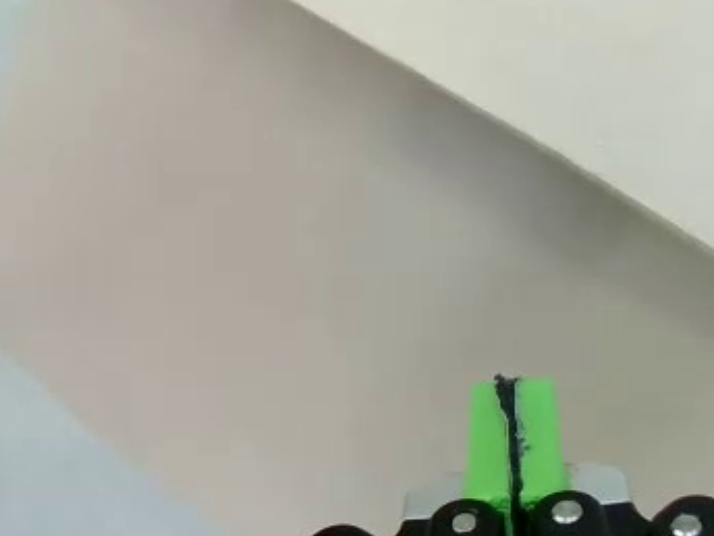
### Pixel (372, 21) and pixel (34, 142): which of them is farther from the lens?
Between pixel (372, 21) and pixel (34, 142), the object deeper in the scene is pixel (34, 142).

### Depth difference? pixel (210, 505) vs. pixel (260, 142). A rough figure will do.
From the viewpoint, pixel (210, 505) is farther than pixel (260, 142) by approximately 72 millimeters.

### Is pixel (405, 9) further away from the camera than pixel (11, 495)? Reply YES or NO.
NO

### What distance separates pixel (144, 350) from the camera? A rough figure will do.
The range from the camera to pixel (144, 350) is 503 millimeters.

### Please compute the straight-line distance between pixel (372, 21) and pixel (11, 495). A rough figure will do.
The distance of pixel (372, 21) from pixel (11, 495) is about 1911 millimeters.

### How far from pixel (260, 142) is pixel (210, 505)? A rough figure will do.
As the crow flies, pixel (210, 505) to pixel (260, 142) is 259 millimeters.

